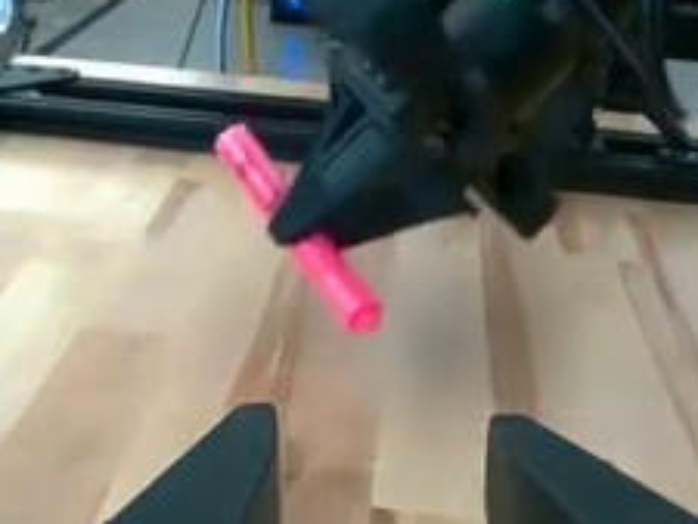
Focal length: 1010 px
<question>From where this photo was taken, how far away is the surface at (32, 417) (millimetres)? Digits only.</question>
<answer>365</answer>
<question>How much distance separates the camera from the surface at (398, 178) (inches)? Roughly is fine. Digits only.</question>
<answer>15</answer>
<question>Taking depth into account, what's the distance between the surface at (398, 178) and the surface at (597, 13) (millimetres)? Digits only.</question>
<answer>93</answer>
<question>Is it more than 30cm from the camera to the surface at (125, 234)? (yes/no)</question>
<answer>yes</answer>
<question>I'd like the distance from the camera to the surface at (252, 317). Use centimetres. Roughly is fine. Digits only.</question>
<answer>45</answer>
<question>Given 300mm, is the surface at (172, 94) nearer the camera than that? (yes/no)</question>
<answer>no</answer>
